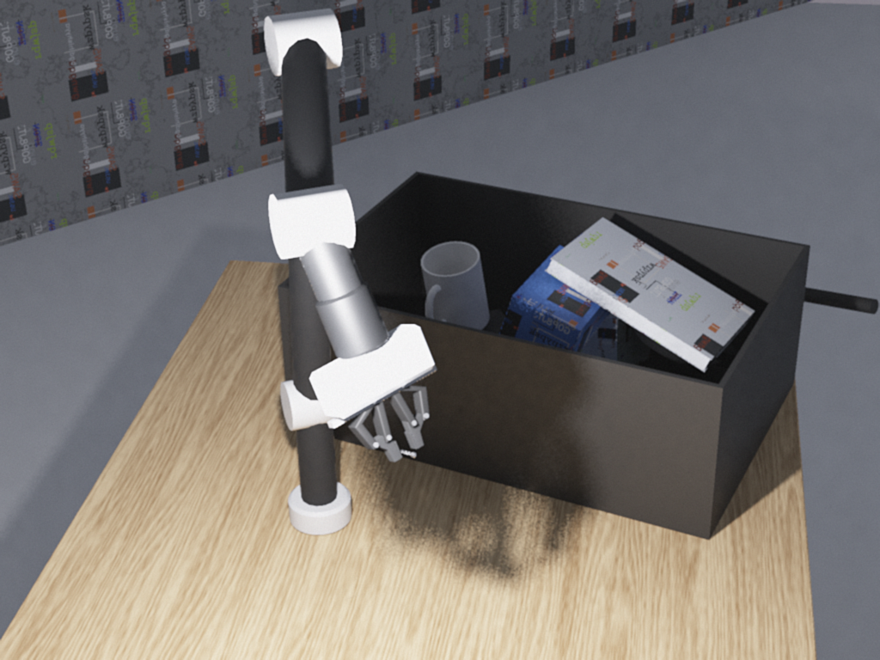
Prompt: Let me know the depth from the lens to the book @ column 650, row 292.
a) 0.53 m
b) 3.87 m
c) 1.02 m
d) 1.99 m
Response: d

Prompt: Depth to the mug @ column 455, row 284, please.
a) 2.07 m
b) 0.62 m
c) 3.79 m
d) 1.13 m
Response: a

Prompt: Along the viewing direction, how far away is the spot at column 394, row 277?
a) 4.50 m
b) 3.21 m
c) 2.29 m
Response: c

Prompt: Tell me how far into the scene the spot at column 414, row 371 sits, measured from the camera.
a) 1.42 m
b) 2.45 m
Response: a

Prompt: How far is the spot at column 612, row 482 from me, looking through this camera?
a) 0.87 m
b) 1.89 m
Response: b

